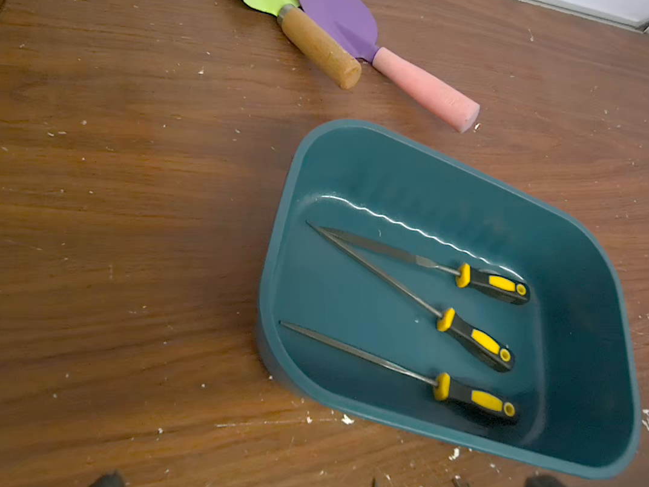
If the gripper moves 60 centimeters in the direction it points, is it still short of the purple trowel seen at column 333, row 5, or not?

No

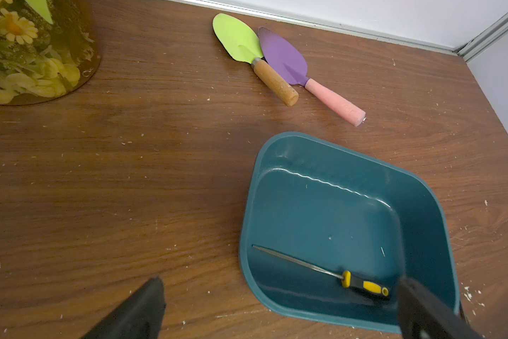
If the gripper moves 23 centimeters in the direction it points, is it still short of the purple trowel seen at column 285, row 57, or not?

Yes

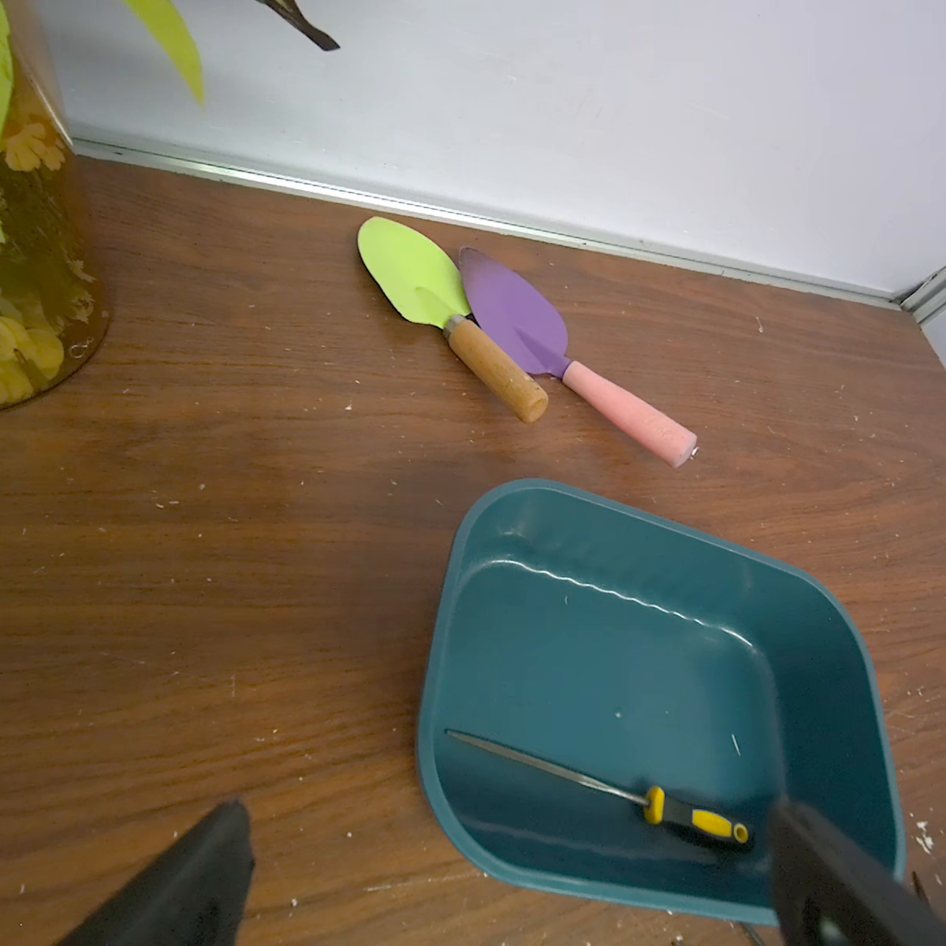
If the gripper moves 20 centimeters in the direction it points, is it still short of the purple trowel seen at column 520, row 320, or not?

Yes

